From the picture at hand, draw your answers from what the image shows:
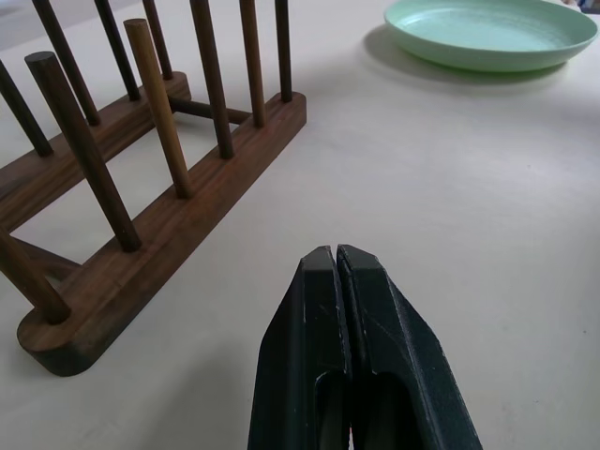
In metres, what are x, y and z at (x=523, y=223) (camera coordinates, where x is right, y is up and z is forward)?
(0.114, 0.001, 0.188)

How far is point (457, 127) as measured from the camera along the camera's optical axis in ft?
0.834

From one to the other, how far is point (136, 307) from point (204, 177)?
7.4cm

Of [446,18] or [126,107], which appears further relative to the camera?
[446,18]

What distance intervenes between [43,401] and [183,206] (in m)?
0.093

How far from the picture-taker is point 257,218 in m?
0.195

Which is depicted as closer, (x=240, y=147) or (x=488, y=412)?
(x=488, y=412)

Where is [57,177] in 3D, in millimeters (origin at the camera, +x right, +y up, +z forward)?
(-137, 28, 209)

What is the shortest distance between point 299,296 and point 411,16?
42.9 centimetres

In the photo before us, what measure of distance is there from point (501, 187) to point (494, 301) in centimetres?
8.3

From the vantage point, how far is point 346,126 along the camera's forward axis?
10.23 inches

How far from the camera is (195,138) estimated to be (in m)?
0.257

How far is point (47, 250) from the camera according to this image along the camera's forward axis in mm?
168

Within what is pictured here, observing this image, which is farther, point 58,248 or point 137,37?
point 58,248

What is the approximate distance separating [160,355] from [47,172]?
0.135m

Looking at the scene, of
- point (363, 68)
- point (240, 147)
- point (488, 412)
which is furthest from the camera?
point (363, 68)

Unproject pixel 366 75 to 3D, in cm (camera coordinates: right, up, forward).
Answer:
(5.7, 13.0, 31.8)

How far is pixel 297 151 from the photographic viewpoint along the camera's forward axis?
0.787 feet

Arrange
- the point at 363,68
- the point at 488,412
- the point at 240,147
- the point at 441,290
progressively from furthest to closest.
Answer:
the point at 363,68 → the point at 240,147 → the point at 441,290 → the point at 488,412

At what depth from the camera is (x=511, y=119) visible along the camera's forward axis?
0.261 meters

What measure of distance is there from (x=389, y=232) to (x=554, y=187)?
4.12 inches

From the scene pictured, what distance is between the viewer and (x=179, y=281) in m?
0.167

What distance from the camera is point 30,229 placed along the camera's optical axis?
19.3cm
